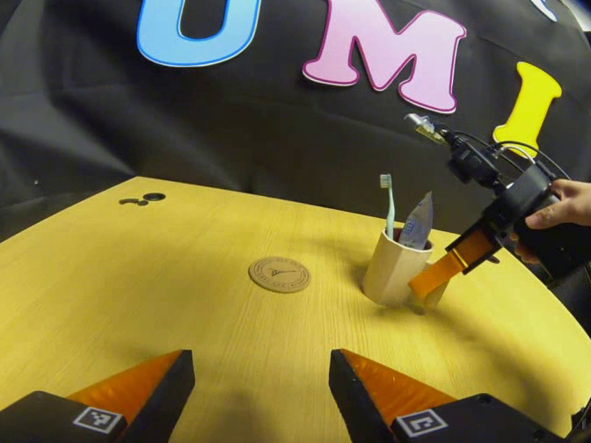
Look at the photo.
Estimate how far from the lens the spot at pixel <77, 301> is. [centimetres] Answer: 24.4cm
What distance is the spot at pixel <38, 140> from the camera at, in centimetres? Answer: 47.5cm
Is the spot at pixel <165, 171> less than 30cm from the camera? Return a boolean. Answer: false
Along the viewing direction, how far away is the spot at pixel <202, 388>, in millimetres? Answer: 193mm
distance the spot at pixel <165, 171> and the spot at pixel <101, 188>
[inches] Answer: 8.2in
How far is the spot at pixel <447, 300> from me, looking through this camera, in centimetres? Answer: 40.3cm
